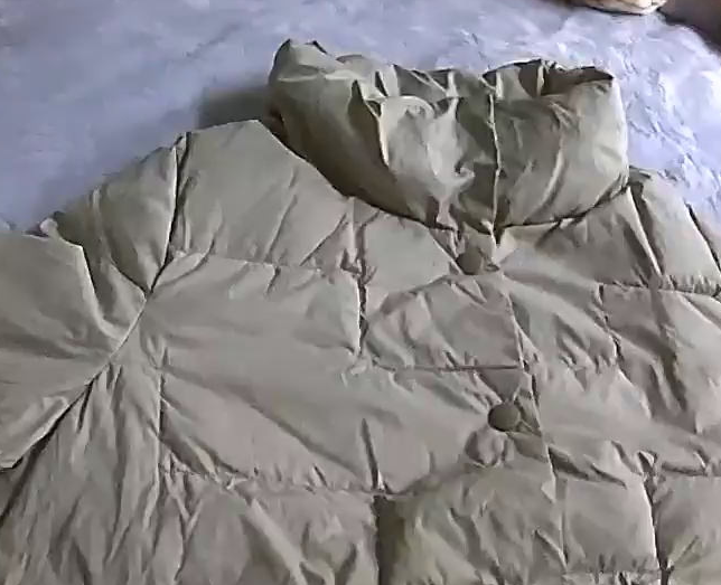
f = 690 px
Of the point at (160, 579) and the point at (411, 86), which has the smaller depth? the point at (160, 579)
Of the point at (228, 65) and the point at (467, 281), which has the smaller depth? the point at (467, 281)
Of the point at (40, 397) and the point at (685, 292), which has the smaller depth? the point at (40, 397)
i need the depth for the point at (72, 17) 522 mm
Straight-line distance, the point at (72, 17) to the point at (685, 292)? 512 mm
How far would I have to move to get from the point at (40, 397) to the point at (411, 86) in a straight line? 313 mm
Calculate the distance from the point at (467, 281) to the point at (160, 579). 231 mm
